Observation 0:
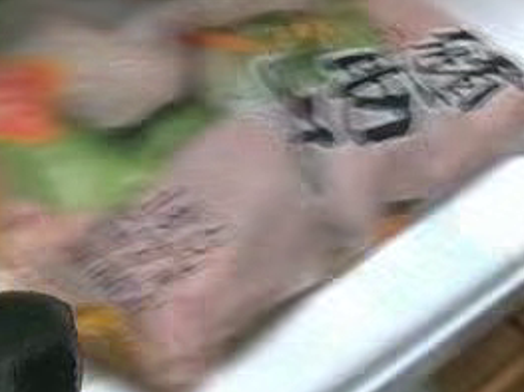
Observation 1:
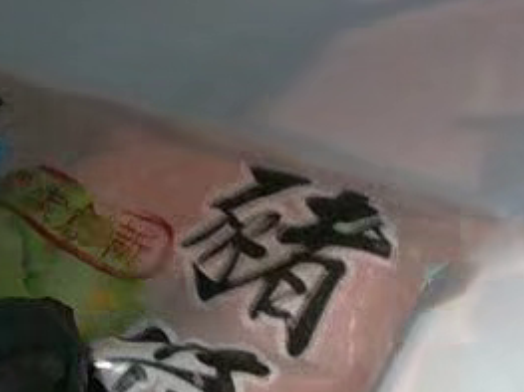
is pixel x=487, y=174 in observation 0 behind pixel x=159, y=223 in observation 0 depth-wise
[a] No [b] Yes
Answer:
[b] Yes
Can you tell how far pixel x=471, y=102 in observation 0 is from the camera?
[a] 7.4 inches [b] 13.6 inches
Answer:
[a] 7.4 inches
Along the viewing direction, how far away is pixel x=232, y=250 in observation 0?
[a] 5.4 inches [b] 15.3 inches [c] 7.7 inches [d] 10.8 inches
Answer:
[a] 5.4 inches
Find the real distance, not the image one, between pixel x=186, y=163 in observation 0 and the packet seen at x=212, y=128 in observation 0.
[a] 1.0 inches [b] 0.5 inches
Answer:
[b] 0.5 inches
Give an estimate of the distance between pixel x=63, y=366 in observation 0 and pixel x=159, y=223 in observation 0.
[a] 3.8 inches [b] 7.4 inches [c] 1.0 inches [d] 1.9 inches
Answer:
[d] 1.9 inches
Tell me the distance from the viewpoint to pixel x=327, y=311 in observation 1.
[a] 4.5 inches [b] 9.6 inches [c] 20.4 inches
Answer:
[a] 4.5 inches
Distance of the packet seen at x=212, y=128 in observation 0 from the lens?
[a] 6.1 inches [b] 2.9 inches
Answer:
[a] 6.1 inches
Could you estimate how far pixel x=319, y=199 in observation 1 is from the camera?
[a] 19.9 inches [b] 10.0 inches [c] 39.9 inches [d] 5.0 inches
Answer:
[d] 5.0 inches
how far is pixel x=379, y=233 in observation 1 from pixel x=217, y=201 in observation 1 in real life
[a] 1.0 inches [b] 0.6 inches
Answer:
[a] 1.0 inches
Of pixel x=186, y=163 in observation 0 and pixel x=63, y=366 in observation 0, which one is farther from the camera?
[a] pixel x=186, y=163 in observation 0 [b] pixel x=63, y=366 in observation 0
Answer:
[a] pixel x=186, y=163 in observation 0
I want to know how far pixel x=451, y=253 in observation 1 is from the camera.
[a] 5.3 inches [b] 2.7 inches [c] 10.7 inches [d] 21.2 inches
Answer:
[a] 5.3 inches
